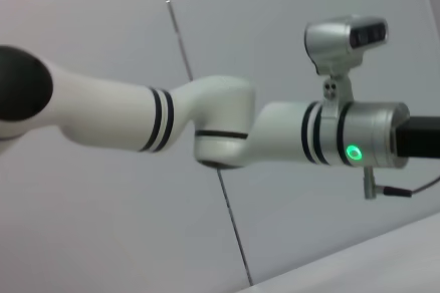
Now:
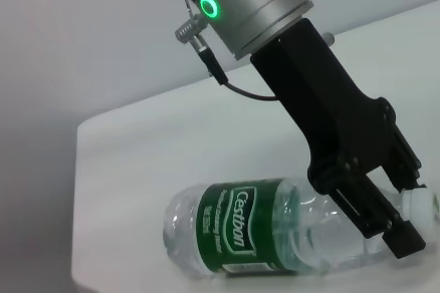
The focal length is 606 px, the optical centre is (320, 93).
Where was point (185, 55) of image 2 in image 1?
[227, 264]
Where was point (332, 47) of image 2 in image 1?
hidden
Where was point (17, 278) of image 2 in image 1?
out of view
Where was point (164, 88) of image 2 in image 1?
out of view
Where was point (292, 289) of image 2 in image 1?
out of view
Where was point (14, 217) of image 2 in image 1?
out of view
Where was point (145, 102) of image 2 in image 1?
out of view
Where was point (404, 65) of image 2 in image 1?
out of view
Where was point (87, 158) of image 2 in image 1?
out of view
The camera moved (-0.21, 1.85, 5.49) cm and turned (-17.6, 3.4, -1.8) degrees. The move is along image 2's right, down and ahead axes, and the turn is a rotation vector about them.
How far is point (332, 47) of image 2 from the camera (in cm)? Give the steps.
In image 1: hidden, so can't triangulate
Depth ≈ 86.9 cm
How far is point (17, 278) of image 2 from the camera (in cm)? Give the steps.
In image 1: out of view, so can't triangulate
Depth ≈ 84.7 cm
